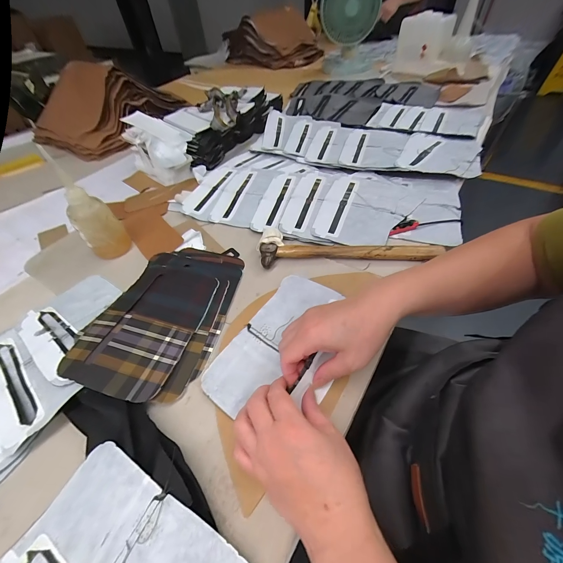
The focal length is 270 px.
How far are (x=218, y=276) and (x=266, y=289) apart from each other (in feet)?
0.27

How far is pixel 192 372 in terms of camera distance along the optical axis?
323 mm

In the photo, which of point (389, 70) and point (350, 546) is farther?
point (389, 70)

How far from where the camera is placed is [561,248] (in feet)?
0.86

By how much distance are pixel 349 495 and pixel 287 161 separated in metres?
0.62

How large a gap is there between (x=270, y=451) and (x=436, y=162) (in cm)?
63.8

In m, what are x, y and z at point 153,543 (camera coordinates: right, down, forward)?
(-0.102, 0.208, 0.212)

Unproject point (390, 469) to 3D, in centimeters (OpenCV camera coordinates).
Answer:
(15.4, 26.7, 37.9)

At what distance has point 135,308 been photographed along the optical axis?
36.8 cm

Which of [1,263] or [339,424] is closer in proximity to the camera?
[339,424]

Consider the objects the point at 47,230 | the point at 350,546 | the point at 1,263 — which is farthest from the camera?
the point at 47,230

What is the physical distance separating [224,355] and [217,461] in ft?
0.36

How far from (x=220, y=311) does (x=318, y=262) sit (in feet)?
0.56

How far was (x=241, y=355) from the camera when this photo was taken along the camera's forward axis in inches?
12.90

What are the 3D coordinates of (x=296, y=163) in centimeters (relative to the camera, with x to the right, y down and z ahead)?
(3.4, -27.5, 62.3)

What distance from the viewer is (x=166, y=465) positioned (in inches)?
9.56

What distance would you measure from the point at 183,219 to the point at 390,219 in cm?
39.5

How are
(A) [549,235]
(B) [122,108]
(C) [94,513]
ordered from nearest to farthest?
(C) [94,513] → (A) [549,235] → (B) [122,108]

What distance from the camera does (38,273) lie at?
46.3 centimetres

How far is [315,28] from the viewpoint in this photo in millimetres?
1584

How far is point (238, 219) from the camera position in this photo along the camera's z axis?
0.51 m

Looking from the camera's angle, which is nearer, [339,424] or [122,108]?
[339,424]

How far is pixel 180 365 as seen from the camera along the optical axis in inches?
12.75
